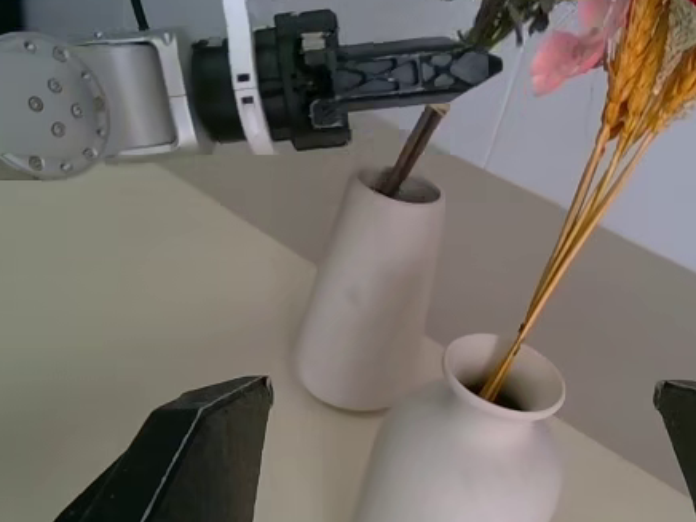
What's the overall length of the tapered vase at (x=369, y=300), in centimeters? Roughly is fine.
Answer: 15
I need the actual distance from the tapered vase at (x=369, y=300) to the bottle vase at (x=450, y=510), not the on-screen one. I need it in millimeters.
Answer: 156
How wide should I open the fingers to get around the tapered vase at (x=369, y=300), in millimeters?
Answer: 69
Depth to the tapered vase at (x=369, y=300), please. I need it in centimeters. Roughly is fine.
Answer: 36
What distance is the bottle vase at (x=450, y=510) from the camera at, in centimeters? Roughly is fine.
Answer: 23
